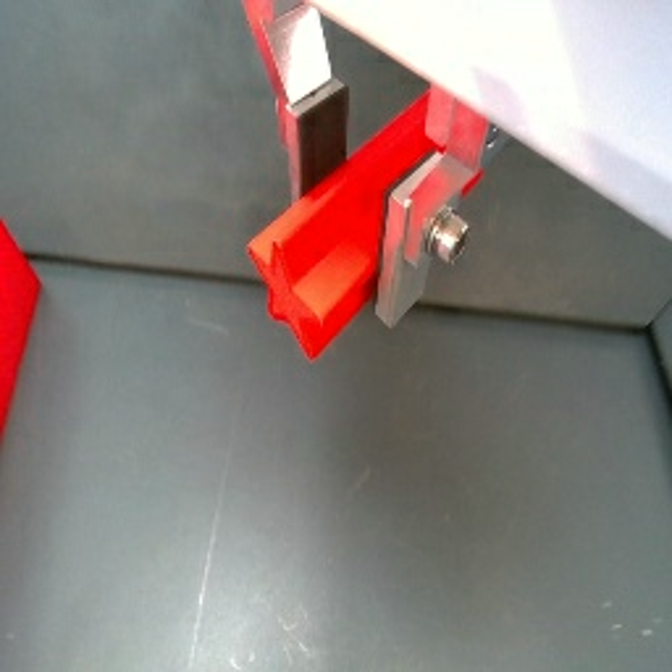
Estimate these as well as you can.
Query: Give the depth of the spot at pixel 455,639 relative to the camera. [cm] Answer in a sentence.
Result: In this image, the depth of the spot at pixel 455,639 is roughly 18.6 cm.
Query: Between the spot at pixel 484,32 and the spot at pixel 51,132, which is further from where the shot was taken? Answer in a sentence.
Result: Between the spot at pixel 51,132 and the spot at pixel 484,32, the more distant from the lens is the spot at pixel 51,132.
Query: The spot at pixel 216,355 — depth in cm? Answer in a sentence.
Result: The distance between the lens and the spot at pixel 216,355 is 25.4 cm.
